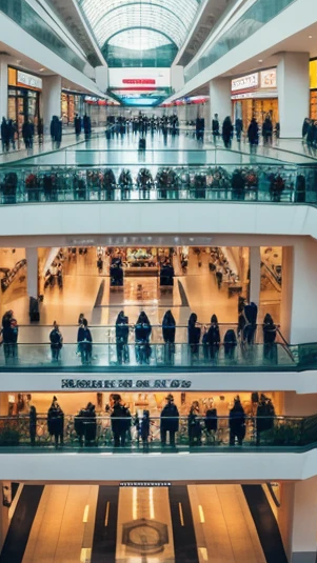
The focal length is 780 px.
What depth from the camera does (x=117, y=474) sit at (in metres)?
16.3

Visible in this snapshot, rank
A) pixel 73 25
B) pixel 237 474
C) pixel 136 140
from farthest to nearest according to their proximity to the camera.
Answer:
pixel 73 25 > pixel 136 140 > pixel 237 474

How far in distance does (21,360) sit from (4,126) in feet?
27.0

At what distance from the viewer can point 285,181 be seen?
17668mm

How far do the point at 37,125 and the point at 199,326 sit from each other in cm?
2242

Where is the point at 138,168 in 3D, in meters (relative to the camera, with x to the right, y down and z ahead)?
(-0.48, -2.68, 18.58)

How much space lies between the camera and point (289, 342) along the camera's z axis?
19219 mm

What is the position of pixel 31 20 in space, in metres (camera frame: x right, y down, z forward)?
(-4.45, -9.12, 27.18)

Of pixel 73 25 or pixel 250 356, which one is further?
pixel 73 25

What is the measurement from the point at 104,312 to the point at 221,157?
20.3 ft

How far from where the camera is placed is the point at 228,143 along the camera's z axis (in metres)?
27.3

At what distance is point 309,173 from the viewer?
56.6ft

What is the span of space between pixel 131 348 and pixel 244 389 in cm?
272

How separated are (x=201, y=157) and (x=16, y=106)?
15057 millimetres

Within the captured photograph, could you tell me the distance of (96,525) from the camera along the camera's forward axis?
20348 millimetres

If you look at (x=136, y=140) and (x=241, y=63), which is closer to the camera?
(x=241, y=63)

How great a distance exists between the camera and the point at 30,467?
1632cm

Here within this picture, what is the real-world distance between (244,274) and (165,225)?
29.9 feet

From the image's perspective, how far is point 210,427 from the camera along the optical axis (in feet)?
53.4

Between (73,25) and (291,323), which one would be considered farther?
(73,25)

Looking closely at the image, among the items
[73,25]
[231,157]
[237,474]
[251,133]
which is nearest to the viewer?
[237,474]

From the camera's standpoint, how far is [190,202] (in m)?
18.1

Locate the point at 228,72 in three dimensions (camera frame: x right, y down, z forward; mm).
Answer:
(2982, -9004, 33624)
